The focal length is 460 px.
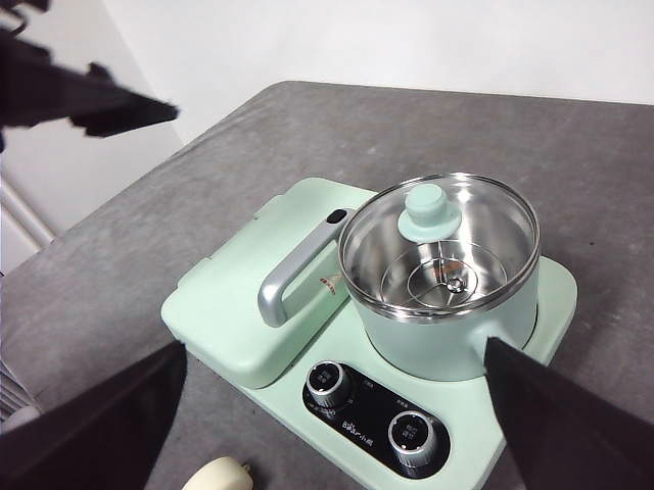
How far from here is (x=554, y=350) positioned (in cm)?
37.1

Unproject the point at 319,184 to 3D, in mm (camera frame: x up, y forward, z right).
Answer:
(73, 562, -19)

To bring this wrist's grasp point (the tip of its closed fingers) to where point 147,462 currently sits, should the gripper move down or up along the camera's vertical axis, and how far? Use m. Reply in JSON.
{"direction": "down", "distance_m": 0.019}

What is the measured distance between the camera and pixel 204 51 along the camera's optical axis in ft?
3.90

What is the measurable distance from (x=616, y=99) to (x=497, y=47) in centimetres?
19.0

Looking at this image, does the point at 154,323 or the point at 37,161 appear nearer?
the point at 154,323

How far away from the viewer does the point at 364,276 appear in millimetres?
384

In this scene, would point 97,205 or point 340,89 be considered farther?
point 97,205

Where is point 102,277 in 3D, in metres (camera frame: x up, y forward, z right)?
(-0.051, 0.700, -0.351)

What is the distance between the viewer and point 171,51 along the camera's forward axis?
4.220 ft

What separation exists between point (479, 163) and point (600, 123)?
0.17m

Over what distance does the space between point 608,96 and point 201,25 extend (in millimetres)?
911

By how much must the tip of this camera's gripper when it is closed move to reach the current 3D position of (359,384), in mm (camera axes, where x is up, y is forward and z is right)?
(-89, 264, 19)

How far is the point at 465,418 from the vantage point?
13.61 inches

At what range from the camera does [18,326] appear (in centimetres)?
67.0

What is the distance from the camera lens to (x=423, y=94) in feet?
2.76

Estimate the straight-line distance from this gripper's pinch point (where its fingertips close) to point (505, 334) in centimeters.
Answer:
24.2

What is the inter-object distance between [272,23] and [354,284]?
82.1cm

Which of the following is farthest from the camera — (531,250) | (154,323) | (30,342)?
(30,342)

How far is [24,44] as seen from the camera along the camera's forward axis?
261 mm

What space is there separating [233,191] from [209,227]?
0.293 ft

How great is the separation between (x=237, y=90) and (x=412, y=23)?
580 mm

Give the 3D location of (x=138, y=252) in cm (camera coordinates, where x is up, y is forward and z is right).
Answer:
(-1.4, 72.3, -30.8)

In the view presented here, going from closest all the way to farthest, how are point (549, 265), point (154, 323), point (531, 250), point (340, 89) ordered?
point (531, 250)
point (549, 265)
point (154, 323)
point (340, 89)

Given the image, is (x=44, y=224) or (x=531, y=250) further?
(x=44, y=224)

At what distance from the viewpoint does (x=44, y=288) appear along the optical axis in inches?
28.44

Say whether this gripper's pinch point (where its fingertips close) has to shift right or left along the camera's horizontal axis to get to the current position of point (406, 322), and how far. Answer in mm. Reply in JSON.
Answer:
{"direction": "right", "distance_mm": 50}
